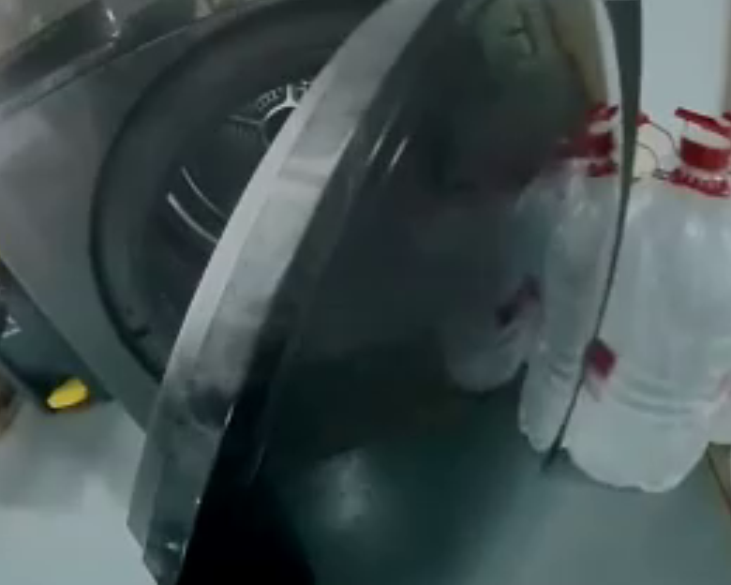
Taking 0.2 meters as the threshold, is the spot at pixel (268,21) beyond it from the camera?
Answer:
Yes
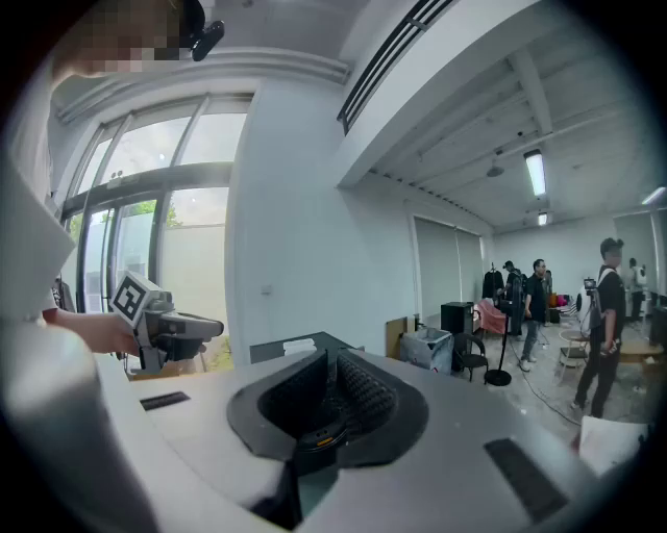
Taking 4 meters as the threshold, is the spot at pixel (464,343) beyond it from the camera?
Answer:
No
